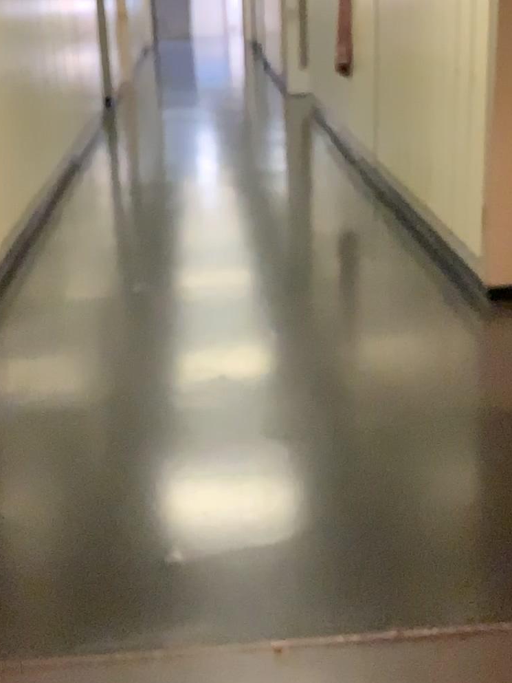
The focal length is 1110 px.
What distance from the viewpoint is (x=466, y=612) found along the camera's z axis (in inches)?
106

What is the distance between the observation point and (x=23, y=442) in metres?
3.77

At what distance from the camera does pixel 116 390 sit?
13.8 feet

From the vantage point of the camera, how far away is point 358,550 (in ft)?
9.83

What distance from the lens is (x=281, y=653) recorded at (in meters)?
2.55

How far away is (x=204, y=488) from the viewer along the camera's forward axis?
3394 millimetres

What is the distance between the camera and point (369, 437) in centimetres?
373

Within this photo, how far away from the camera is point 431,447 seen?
143 inches

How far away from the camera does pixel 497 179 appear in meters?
4.93
